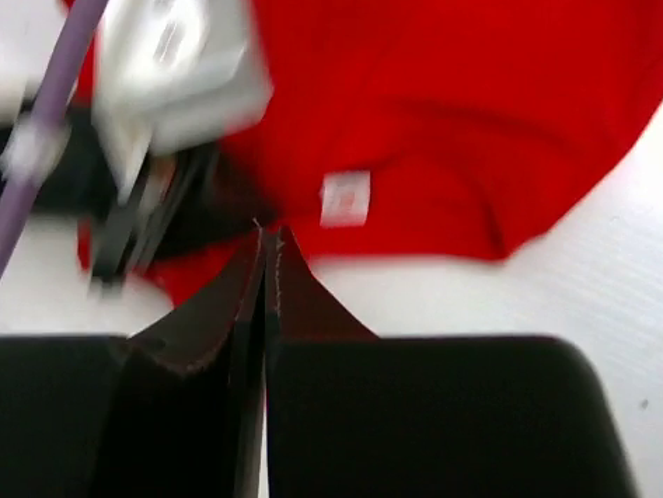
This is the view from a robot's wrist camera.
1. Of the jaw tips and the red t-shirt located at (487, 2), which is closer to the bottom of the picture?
the jaw tips
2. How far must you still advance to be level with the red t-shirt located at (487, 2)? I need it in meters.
0.166 m
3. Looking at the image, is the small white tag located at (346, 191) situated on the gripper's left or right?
right
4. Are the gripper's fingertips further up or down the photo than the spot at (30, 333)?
up
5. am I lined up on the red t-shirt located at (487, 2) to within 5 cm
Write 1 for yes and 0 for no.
0
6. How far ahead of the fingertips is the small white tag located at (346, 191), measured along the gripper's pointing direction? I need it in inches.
4.0 in
